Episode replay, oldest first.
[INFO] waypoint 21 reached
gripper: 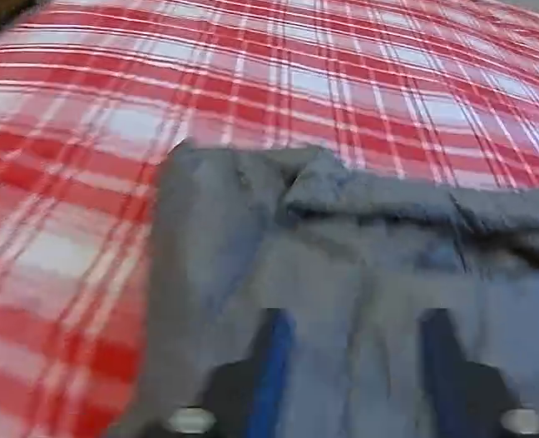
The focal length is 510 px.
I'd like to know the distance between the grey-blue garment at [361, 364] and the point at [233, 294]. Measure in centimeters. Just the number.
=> 7.7
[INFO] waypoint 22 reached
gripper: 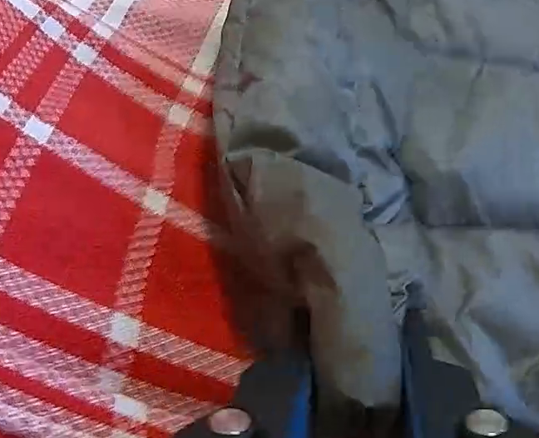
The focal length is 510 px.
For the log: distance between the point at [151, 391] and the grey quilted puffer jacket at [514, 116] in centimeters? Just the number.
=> 14.9
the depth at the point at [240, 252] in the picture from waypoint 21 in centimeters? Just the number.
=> 29.4
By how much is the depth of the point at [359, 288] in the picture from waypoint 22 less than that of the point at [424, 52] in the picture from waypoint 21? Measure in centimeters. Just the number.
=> 58.6
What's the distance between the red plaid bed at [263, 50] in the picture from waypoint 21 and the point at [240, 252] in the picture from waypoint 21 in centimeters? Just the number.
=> 37.1
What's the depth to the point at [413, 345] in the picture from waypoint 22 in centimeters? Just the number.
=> 9.9
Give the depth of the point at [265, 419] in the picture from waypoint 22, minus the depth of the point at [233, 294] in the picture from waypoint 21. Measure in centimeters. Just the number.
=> -18.9
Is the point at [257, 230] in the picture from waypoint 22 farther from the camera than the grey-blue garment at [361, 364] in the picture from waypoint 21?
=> no
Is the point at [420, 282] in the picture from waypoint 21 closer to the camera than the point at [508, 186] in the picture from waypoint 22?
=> no
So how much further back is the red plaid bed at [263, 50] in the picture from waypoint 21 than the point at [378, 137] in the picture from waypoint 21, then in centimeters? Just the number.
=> 11.2
